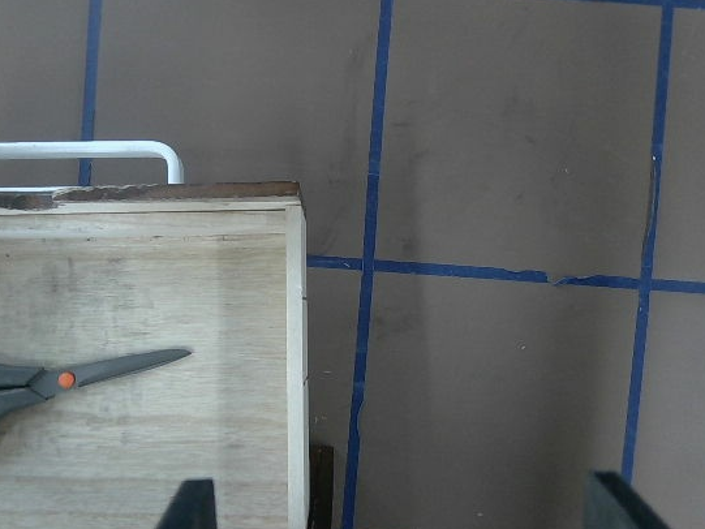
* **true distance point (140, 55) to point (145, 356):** 26.4 cm
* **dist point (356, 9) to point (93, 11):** 21.9 cm
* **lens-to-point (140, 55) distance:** 50.3 cm
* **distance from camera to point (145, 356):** 38.9 cm
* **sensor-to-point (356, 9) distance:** 50.0 cm
